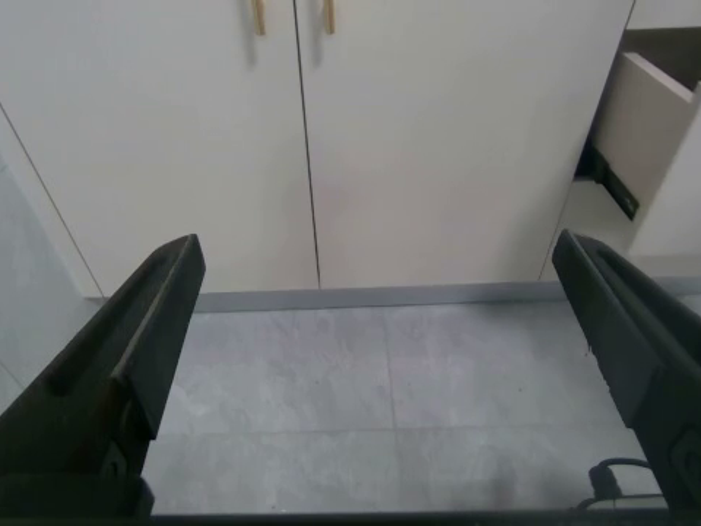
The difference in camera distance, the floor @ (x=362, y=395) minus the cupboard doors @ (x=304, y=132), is 21 centimeters.
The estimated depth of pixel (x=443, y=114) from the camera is 66 centimeters.
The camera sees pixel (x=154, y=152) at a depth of 71 centimeters.
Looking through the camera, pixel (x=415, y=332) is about 101 centimeters away.
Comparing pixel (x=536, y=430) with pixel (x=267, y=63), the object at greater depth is pixel (x=536, y=430).
